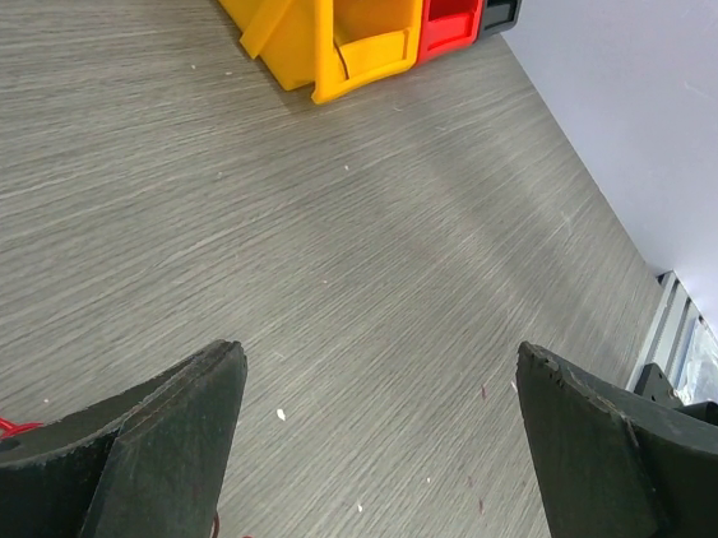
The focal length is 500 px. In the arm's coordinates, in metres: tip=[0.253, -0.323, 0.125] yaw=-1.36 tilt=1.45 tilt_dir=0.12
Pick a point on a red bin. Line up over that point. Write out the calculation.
Red bin: at (450, 13)
Spot straight below the gripper: (237, 436)
Error right in the picture ≈ 0.116 m
Error up in the picture ≈ 0.383 m
Picture right, in the arm's axes = (cos(yaw), sin(yaw)) = (cos(-1.36), sin(-1.36)) = (0.209, -0.978)
Picture up, in the arm's axes = (-sin(yaw), cos(yaw)) = (0.978, 0.209)
Move = error right × picture right + error up × picture up = 0.116 × (0.209, -0.978) + 0.383 × (0.978, 0.209) = (0.399, -0.033) m
Target = tip + move = (0.253, -0.323) + (0.399, -0.033) = (0.652, -0.356) m
Length of the move = √(0.399² + (-0.033)²) = 0.400 m
Lined up to begin with (within 0.02 m)? 0.400 ≥ 0.02, so no
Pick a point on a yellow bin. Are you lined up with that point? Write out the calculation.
Yellow bin: at (311, 22)
Spot straight below the gripper: (237, 436)
Error right in the picture ≈ -0.019 m, ignoring height (the point only appears right of the landing spot because of the viewpoint)
Error up in the picture ≈ 0.207 m
Picture right, in the arm's axes = (cos(yaw), sin(yaw)) = (cos(-1.36), sin(-1.36)) = (0.209, -0.978)
Picture up, in the arm's axes = (-sin(yaw), cos(yaw)) = (0.978, 0.209)
Move = error right × picture right + error up × picture up = -0.019 × (0.209, -0.978) + 0.207 × (0.978, 0.209) = (0.198, 0.062) m
Target = tip + move = (0.253, -0.323) + (0.198, 0.062) = (0.451, -0.261) m
Length of the move = √(0.198² + 0.062²) = 0.207 m
Lined up (within 0.02 m)? 0.207 ≥ 0.02, so no
